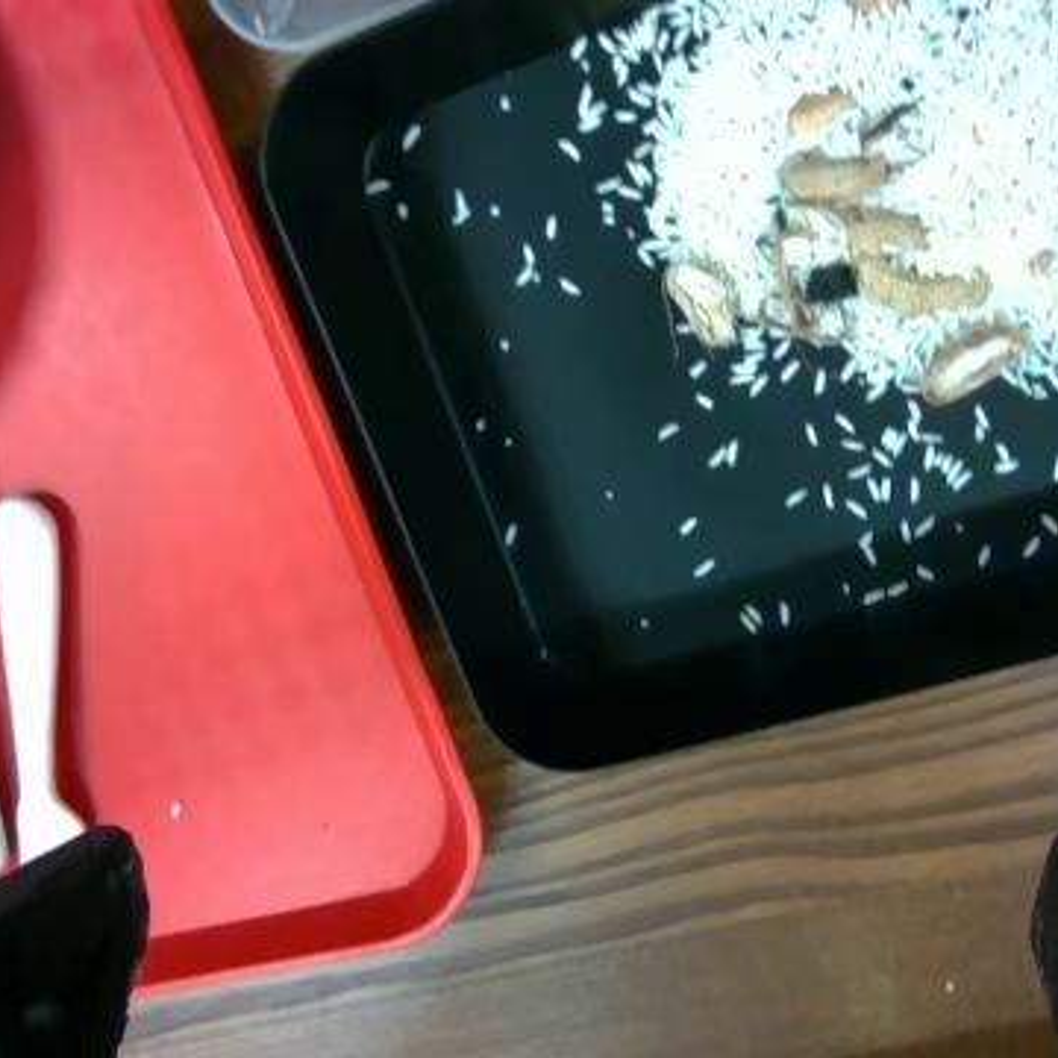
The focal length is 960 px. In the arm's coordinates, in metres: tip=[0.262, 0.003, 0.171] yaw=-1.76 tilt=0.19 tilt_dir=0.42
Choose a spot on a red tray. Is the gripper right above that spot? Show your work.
Red tray: at (116, 398)
Spot straight below the gripper: (661, 481)
Error right in the image: about -0.161 m
Error up in the image: about 0.019 m
Image right, in the arm's axes = (cos(yaw), sin(yaw)) = (cos(-1.76), sin(-1.76)) = (-0.188, -0.982)
Image up, in the arm's axes = (-sin(yaw), cos(yaw)) = (0.982, -0.188)
Move = error right * image right + error up * image up = -0.161 * (-0.188, -0.982) + 0.019 * (0.982, -0.188) = (0.049, 0.155) m
Target = tip + move = (0.262, 0.003) + (0.049, 0.155) = (0.311, 0.158) m
Distance to move = sqrt(0.049^2 + 0.155^2) = 0.163 m
Lined up (within 0.02 m)? 0.163 >= 0.02, so no
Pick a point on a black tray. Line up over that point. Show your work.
Black tray: at (612, 662)
Spot straight below the gripper: (661, 481)
Error right in the image: about -0.013 m
Error up in the image: about -0.055 m
Image right, in the arm's axes = (cos(yaw), sin(yaw)) = (cos(-1.76), sin(-1.76)) = (-0.188, -0.982)
Image up, in the arm's axes = (-sin(yaw), cos(yaw)) = (0.982, -0.188)
Move = error right * image right + error up * image up = -0.013 * (-0.188, -0.982) + (-0.055) * (0.982, -0.188) = (-0.052, 0.023) m
Target = tip + move = (0.262, 0.003) + (-0.052, 0.023) = (0.210, 0.026) m
Distance to move = sqrt((-0.052)^2 + 0.023^2) = 0.057 m
Lined up before moving (within 0.02 m)? 0.057 >= 0.02, so no
